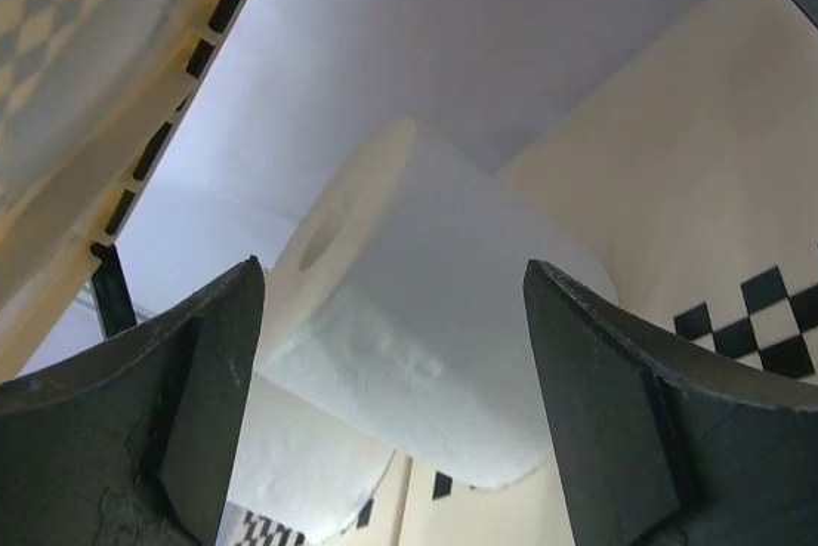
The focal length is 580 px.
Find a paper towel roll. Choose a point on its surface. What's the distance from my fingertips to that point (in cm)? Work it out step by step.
Where the fingertips would meet: pixel (395, 273), depth ≈ 14.9 cm
Paper towel roll: pixel (394, 327), depth ≈ 18.4 cm
Ahead = object depth − fingertip depth = 18.4 − 14.9 = 3.5 cm
Right of the fingertips ≈ -0.1 cm
Down from the fingertips ≈ 2.2 cm
Distance = √(ahead² + right² + down²) = √(3.5² + (-0.1)² + 2.2²) = 4.1 cm
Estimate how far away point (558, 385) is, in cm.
11.9
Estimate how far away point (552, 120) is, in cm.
38.0
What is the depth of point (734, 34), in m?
0.248
